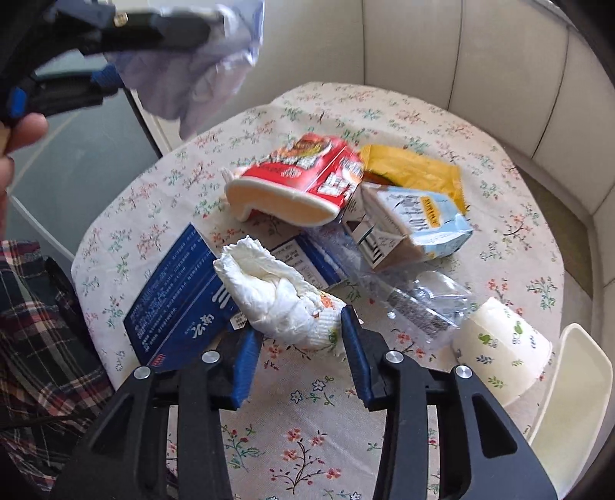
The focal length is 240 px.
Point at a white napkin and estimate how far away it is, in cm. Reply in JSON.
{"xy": [278, 302], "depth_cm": 9.5}
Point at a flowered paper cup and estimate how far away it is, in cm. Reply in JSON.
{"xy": [496, 342], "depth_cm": 12.0}
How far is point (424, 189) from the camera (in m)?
0.219
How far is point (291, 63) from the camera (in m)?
0.545
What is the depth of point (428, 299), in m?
0.134
